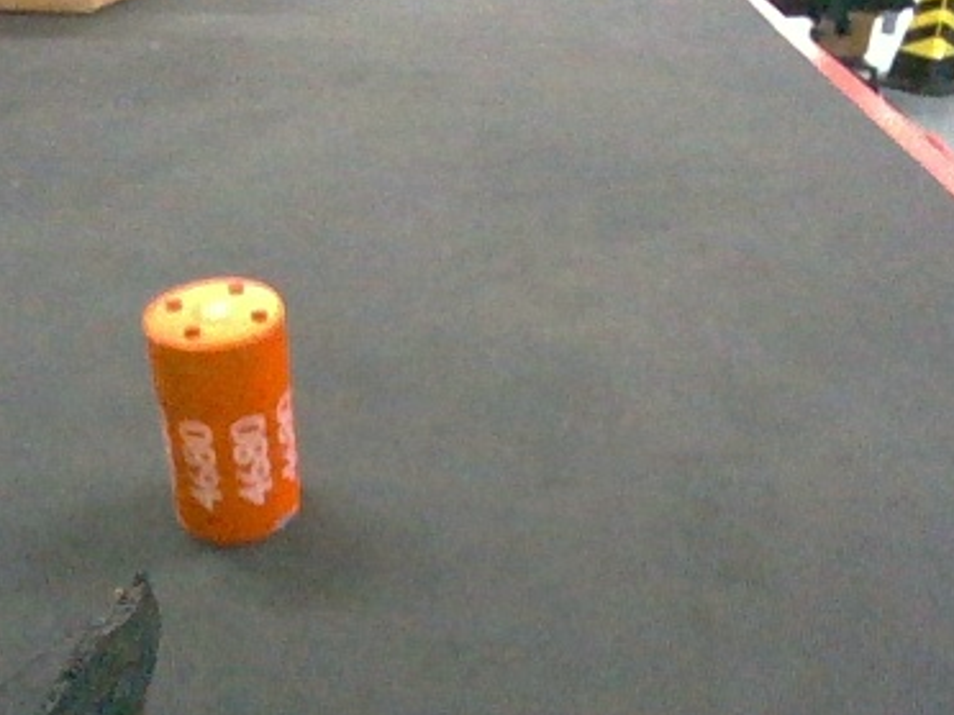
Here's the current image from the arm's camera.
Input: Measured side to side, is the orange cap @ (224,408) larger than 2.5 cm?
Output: Yes.
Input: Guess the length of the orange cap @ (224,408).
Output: 9.3 cm.
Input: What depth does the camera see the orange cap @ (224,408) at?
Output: 32.8 cm.
